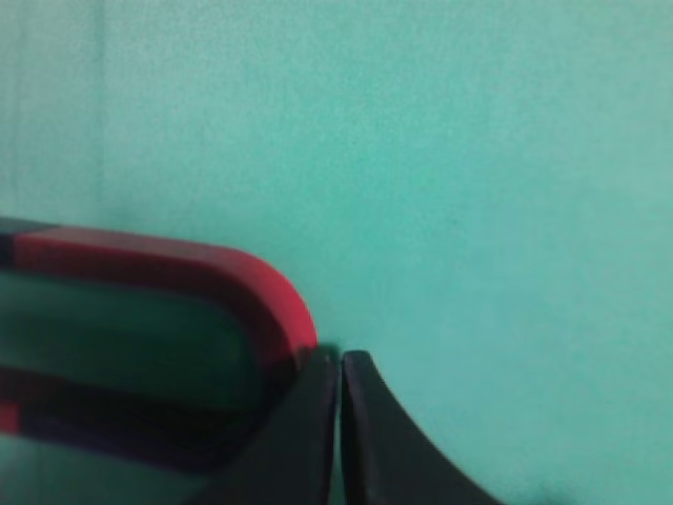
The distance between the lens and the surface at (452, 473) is 2.8 in.
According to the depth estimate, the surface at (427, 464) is 2.8 in from the camera.
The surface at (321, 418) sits 3.3 in from the camera.
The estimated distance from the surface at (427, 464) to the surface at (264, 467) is 0.9 in.
